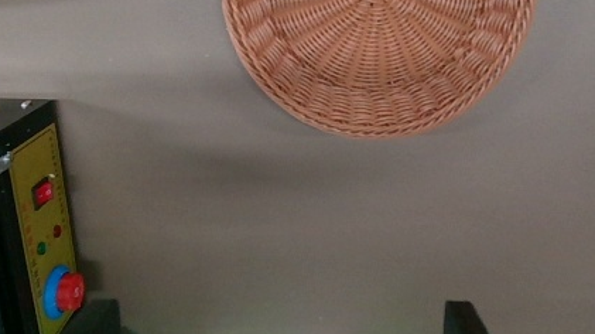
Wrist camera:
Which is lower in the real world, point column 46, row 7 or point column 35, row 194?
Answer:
Point column 46, row 7 is lower.
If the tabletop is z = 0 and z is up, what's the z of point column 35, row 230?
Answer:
Its height is 8.0 cm.
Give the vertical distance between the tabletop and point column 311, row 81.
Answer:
Its height is 2.2 cm.
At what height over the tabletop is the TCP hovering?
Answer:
The tips are 44.2 cm up.
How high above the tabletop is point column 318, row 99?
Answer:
Its height is 3.5 cm.
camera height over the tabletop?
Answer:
The camera is at 57.9 cm.
